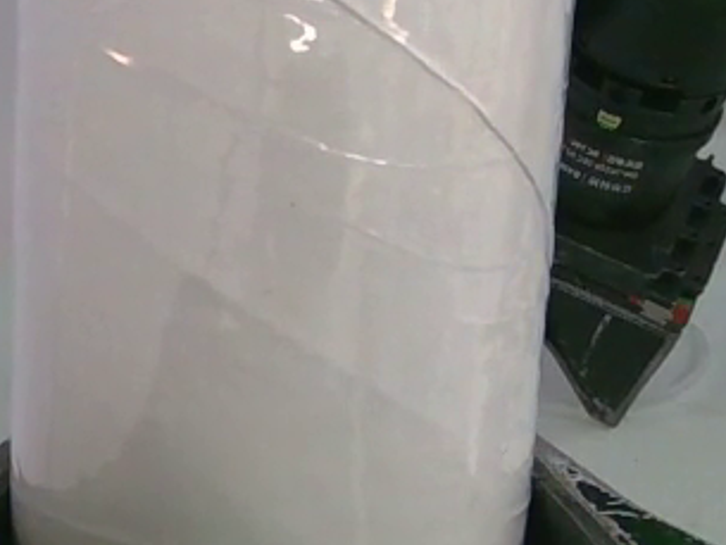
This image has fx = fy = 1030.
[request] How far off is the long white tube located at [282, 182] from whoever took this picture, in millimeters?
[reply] 91 mm.
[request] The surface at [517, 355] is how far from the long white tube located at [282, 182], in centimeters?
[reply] 3.3 cm.
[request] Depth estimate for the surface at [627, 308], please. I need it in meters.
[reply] 0.355 m.
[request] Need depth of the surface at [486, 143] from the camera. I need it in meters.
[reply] 0.099 m.
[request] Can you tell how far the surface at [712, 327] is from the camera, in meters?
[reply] 0.447 m.
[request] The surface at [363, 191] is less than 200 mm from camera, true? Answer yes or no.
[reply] Yes.
